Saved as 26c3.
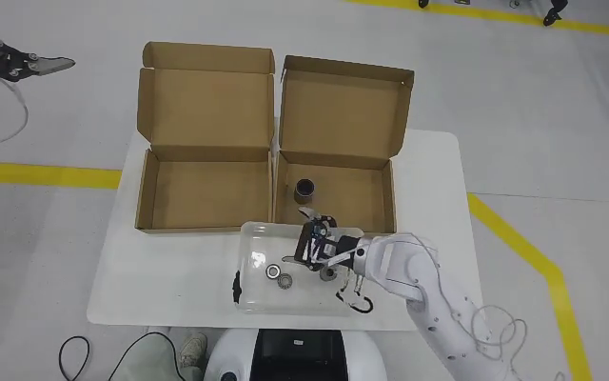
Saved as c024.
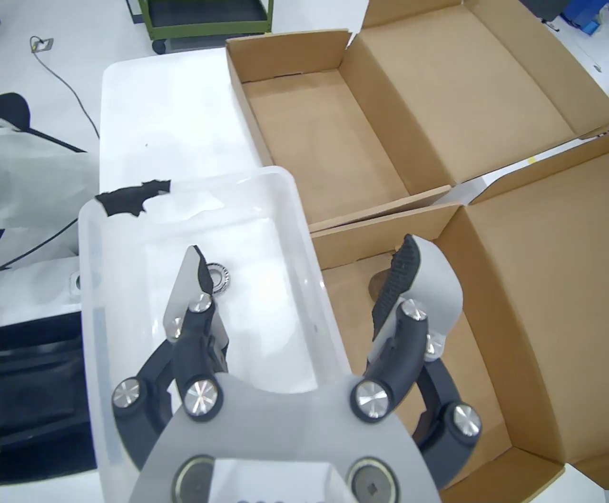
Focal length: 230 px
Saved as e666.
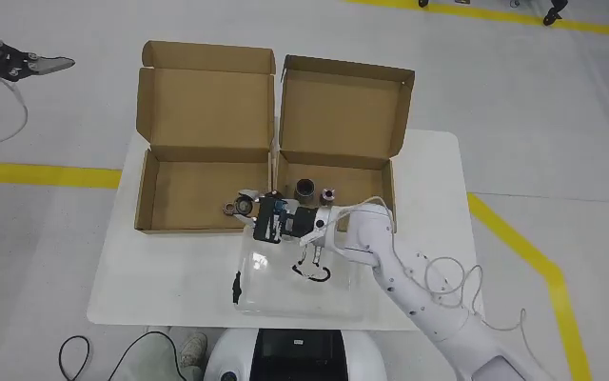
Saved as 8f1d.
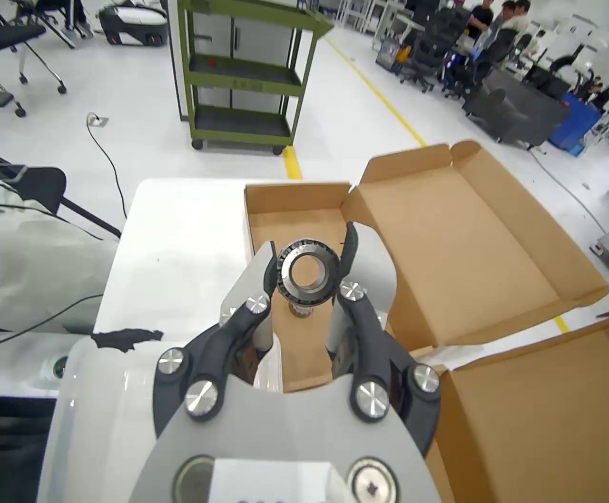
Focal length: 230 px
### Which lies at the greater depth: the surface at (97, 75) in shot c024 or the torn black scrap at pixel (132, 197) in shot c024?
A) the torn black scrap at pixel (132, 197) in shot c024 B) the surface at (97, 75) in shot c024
B) the surface at (97, 75) in shot c024

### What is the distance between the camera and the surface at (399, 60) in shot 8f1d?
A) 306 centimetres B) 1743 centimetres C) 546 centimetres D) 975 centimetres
A) 306 centimetres

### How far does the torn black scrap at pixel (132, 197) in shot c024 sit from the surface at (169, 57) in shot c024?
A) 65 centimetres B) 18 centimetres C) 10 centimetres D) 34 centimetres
D) 34 centimetres

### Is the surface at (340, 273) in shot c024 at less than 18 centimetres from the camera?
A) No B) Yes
A) No

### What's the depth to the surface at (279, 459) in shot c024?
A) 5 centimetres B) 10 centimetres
A) 5 centimetres

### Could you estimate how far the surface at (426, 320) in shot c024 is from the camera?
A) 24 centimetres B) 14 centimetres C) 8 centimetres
C) 8 centimetres

